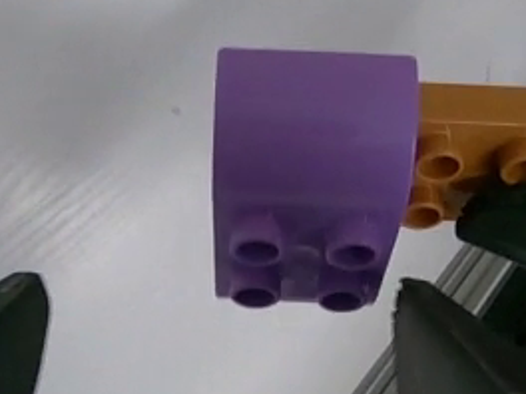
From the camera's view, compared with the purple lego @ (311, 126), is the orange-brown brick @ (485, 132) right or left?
right
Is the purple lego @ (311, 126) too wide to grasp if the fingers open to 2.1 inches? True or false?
False
